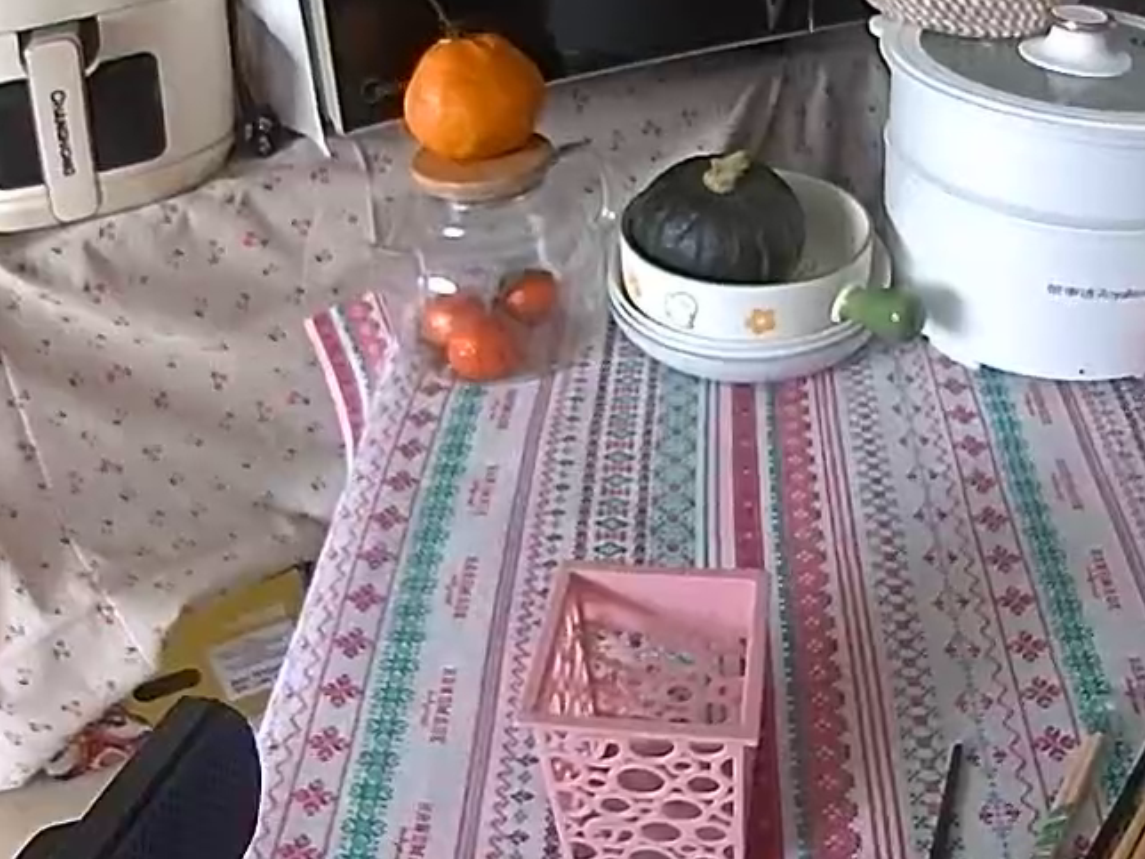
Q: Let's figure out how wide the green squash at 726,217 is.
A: Around 10.8 centimetres, I'd say.
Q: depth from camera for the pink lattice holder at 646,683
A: Roughly 42.7 centimetres from the viewpoint.
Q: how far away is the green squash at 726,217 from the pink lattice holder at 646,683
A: Roughly 29.9 centimetres.
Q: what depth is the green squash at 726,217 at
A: About 62.9 centimetres from the camera.
